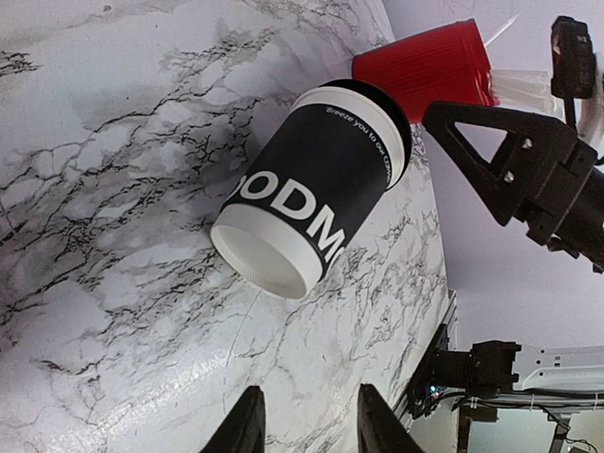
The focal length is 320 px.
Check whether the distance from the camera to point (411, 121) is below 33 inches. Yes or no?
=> yes
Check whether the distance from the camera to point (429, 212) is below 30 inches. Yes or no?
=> yes
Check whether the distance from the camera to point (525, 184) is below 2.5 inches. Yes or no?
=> no
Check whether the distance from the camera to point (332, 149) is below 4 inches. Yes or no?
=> no
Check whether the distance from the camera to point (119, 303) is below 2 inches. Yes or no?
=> no
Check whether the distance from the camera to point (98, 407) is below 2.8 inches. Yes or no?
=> no
